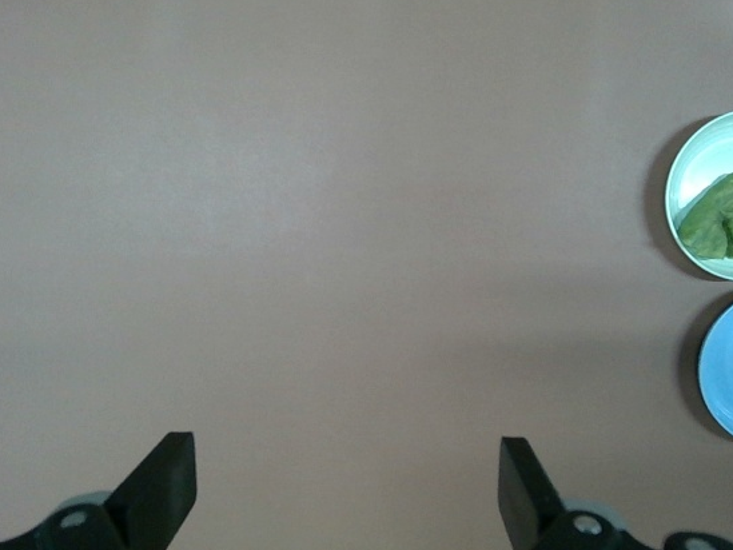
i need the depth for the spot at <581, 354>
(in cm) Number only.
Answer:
62.8
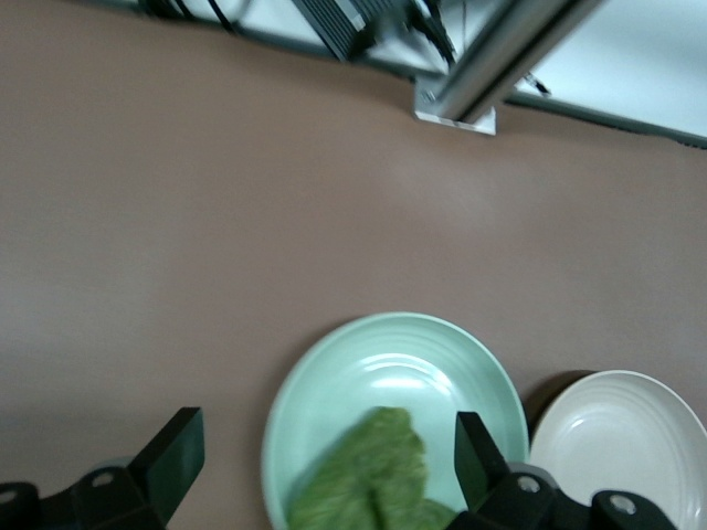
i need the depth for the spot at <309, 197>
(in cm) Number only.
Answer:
34.4
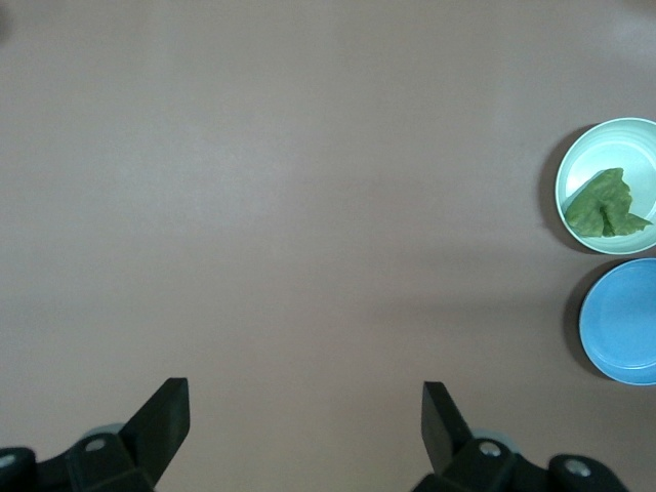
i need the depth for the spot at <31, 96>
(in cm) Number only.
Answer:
59.6
